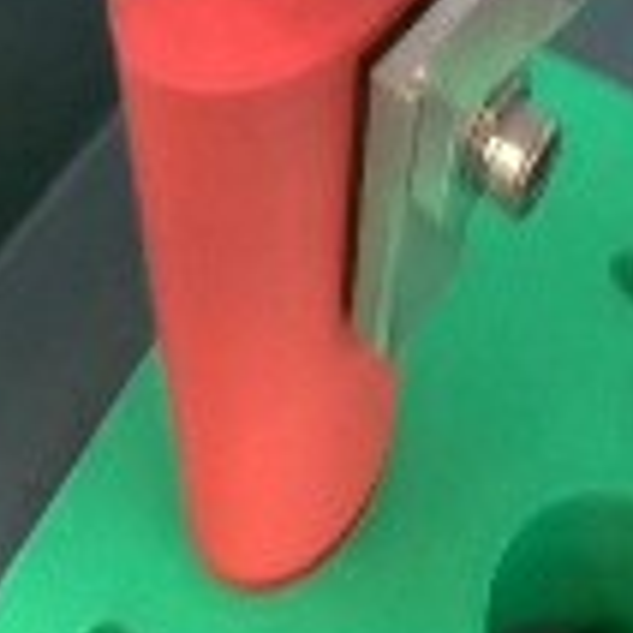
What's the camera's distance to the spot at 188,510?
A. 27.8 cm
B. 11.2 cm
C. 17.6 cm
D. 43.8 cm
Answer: C
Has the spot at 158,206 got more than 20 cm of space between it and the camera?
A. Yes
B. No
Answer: B
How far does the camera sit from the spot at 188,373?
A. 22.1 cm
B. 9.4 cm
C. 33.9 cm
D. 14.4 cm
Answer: D
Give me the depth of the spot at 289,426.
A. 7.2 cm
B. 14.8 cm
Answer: B
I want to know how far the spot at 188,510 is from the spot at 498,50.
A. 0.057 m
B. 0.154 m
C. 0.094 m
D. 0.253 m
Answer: C
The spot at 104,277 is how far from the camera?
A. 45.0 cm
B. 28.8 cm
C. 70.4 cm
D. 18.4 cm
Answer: B
